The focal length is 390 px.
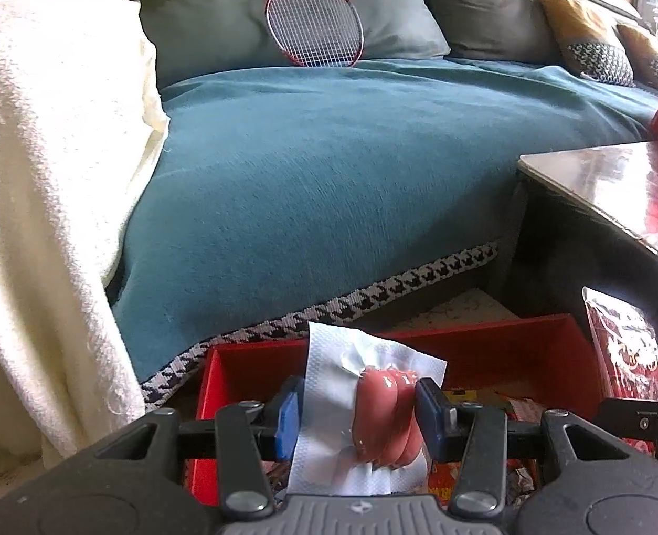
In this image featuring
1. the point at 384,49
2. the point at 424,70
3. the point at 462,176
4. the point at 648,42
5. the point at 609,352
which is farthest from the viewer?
the point at 648,42

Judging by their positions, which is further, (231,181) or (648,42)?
(648,42)

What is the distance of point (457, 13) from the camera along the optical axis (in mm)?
904

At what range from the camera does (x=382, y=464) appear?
13.2 centimetres

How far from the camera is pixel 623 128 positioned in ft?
1.542

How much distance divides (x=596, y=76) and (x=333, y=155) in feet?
3.668

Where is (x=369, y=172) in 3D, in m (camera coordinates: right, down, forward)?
(0.030, -0.074, 0.298)

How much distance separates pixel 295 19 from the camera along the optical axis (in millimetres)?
667

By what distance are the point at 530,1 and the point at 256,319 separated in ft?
4.314

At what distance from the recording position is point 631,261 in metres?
0.241

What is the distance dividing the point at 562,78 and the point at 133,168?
0.965 meters

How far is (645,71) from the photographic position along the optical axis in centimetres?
102.5

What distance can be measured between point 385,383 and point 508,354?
0.646 feet

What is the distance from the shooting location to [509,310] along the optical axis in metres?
0.418

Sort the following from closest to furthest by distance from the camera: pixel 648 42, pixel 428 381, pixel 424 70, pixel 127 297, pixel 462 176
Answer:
pixel 428 381 < pixel 127 297 < pixel 462 176 < pixel 424 70 < pixel 648 42

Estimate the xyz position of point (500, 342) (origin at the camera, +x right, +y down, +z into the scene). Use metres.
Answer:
(0.133, 0.057, 0.280)

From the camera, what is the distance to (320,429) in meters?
0.133

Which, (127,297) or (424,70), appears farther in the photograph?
(424,70)

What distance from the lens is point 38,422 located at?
188 mm

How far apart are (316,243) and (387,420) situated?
164mm

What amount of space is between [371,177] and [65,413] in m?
0.281

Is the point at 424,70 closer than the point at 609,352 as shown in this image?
No

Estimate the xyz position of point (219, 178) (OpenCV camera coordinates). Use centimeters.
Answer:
(-8.4, -6.8, 28.6)
